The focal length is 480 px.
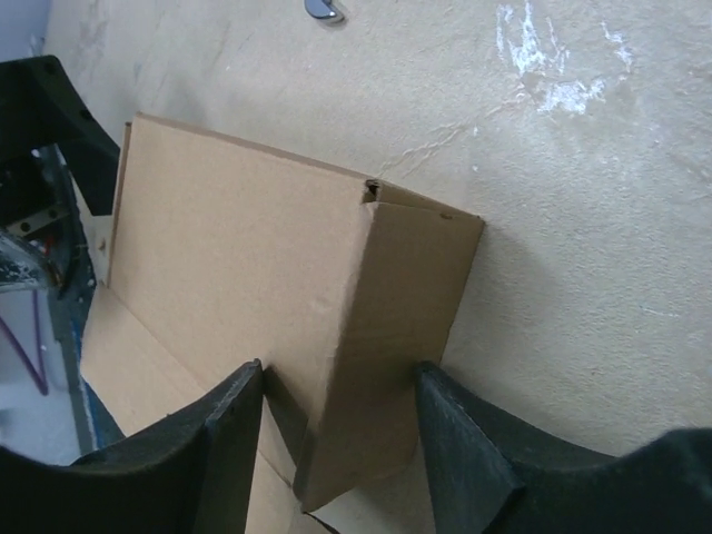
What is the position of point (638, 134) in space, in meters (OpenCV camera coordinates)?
(0.070, -0.033, 0.121)

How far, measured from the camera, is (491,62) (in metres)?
0.15

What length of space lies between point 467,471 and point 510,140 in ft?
0.33

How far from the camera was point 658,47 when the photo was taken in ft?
0.39

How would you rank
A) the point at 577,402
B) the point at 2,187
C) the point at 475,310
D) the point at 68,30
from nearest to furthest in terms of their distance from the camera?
the point at 577,402, the point at 475,310, the point at 2,187, the point at 68,30

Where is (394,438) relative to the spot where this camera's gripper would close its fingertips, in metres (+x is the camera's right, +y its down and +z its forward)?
(0.017, 0.027, 0.008)

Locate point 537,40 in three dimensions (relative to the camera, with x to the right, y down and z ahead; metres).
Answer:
(0.053, -0.066, 0.141)

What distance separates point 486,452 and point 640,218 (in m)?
0.08

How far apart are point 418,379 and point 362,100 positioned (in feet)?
0.38

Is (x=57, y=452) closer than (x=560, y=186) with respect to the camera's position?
No

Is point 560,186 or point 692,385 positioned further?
point 560,186

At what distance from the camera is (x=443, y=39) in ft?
0.54

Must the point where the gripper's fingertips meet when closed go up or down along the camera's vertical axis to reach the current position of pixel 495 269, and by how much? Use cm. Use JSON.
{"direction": "up", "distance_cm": 2.7}

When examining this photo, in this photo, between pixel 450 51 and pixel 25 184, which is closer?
pixel 450 51

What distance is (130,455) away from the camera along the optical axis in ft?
0.24

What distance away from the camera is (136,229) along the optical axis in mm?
222

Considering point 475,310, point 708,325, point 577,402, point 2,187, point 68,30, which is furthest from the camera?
point 68,30

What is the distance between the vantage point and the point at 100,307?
0.24 metres

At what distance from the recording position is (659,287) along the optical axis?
0.382ft

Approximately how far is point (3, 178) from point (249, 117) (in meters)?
0.16

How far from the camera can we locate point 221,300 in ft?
0.55

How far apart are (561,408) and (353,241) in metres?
0.07

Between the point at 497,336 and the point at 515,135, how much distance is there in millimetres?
60

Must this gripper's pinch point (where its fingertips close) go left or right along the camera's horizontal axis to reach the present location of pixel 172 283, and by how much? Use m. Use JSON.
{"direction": "left", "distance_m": 0.070}

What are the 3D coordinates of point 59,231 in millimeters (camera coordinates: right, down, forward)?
(-199, -23, 318)

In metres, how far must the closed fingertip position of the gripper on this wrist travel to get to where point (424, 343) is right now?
0.03

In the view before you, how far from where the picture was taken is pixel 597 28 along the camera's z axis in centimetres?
12.9
